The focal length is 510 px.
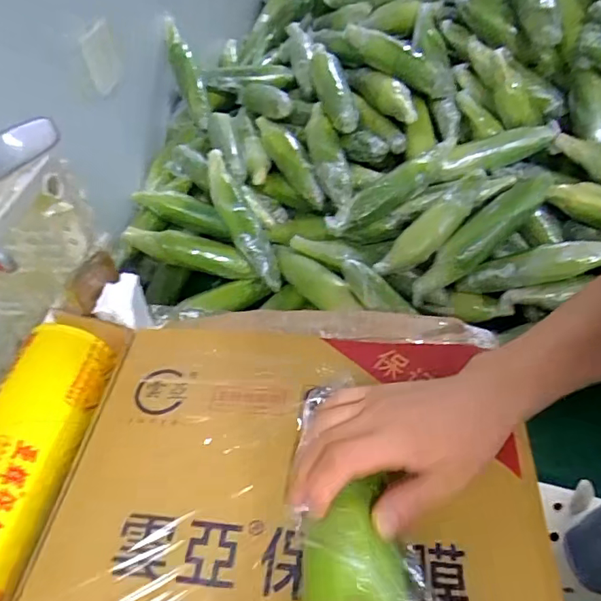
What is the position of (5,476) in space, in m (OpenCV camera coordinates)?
(-0.219, 0.131, 0.376)

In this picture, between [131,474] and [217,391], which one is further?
[217,391]

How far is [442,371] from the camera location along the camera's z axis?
15.89 inches

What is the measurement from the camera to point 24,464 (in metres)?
0.387

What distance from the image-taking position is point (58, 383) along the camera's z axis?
0.439 metres

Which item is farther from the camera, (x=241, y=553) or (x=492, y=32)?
(x=492, y=32)

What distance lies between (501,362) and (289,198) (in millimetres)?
657

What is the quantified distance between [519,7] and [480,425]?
0.812 metres

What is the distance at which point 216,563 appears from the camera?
1.047 feet

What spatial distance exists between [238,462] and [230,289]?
0.521m

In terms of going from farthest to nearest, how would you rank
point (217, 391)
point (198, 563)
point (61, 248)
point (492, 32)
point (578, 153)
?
point (492, 32)
point (578, 153)
point (61, 248)
point (217, 391)
point (198, 563)

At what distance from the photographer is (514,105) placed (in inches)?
32.61

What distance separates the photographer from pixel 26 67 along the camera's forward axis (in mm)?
1048

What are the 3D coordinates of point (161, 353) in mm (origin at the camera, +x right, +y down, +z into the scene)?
(-119, 46, 435)

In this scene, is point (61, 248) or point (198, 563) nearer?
point (198, 563)

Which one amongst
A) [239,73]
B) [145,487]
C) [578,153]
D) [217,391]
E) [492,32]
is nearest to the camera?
[145,487]

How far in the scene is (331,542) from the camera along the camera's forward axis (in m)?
0.273

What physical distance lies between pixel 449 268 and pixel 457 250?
3.1 cm

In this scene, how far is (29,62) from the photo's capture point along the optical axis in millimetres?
1033

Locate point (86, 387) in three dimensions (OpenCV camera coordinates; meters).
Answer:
(-0.190, 0.077, 0.450)

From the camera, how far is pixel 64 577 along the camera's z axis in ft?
1.048

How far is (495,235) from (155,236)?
540 mm

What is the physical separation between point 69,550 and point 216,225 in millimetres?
660
